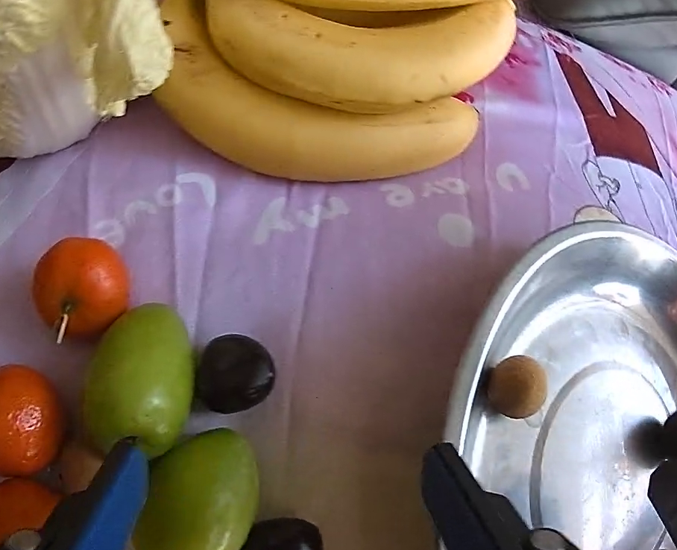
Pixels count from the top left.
Would you say point [437, 439] or point [115, 533] is farther from the camera? Answer in a sentence.
Answer:
Of point [437, 439] and point [115, 533], the one farther from the camera is point [437, 439].
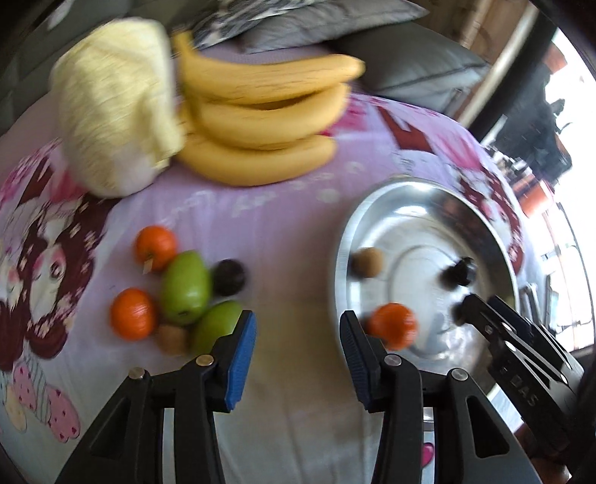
Would you say point [371, 311] or point [277, 437] is farther from the camera? Answer in a sentence.
Answer:
Of point [371, 311] and point [277, 437], the one farther from the camera is point [371, 311].
